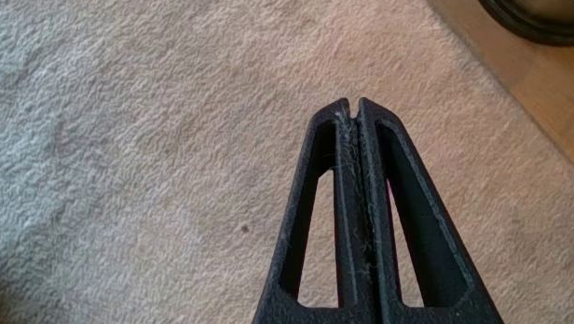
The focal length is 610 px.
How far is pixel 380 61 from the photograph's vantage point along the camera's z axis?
712 mm

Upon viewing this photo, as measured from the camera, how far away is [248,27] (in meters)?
0.715

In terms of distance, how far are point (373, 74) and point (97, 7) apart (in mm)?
330

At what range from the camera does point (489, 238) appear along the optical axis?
2.244ft

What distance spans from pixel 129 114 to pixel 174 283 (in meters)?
0.196

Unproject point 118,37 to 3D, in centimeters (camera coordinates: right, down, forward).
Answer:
(-19.5, -14.3, 71.0)

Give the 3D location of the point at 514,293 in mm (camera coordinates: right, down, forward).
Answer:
(252, 147, 675)

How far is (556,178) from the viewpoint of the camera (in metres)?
0.694

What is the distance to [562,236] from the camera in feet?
2.248

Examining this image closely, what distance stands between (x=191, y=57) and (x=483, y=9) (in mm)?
350

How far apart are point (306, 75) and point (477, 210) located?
248 millimetres

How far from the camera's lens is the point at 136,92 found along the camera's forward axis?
0.701 metres

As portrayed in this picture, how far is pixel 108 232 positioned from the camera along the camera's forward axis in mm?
679

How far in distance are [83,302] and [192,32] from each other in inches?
12.79

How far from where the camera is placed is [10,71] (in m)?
0.702

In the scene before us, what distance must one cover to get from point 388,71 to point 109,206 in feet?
1.151

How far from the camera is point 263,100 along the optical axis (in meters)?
0.703

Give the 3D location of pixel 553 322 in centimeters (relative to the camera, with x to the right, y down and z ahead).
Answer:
(29.4, 17.8, 67.2)
